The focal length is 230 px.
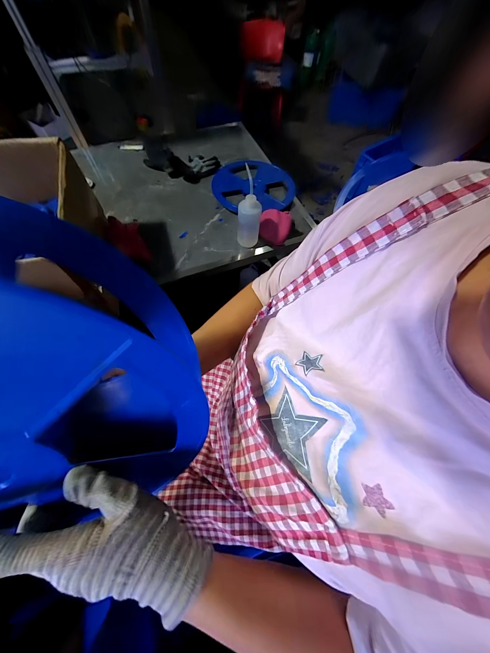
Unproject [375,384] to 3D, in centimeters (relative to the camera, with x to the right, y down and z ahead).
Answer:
(9.5, 4.2, 16.5)

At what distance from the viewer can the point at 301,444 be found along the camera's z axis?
0.660 feet

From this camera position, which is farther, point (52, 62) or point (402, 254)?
point (52, 62)

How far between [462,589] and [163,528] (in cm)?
19.4

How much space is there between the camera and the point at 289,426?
21.2 centimetres

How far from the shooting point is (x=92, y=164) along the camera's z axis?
35.52 inches

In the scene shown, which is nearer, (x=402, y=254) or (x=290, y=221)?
(x=402, y=254)

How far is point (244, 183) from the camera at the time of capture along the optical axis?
91.2 centimetres

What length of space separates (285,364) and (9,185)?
2.775ft

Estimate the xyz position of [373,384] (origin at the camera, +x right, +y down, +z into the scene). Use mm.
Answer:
(94, 43, 166)

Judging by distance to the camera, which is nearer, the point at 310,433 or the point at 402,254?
the point at 402,254

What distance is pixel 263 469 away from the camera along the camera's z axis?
22.8 cm

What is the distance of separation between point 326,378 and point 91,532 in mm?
216

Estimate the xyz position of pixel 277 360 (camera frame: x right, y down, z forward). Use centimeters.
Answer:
(3.3, 3.4, 22.4)

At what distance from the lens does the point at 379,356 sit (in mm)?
163

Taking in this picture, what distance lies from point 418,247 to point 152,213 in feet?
2.827

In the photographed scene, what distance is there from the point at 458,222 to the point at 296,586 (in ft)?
1.108

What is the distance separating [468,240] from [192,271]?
0.679m

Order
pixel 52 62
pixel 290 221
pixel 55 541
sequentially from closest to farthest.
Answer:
1. pixel 55 541
2. pixel 290 221
3. pixel 52 62

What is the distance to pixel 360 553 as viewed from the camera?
0.509ft

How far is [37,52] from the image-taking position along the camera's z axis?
110.2cm

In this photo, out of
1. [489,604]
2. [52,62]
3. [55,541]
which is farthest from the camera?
[52,62]

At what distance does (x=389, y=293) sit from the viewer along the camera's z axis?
16.6cm
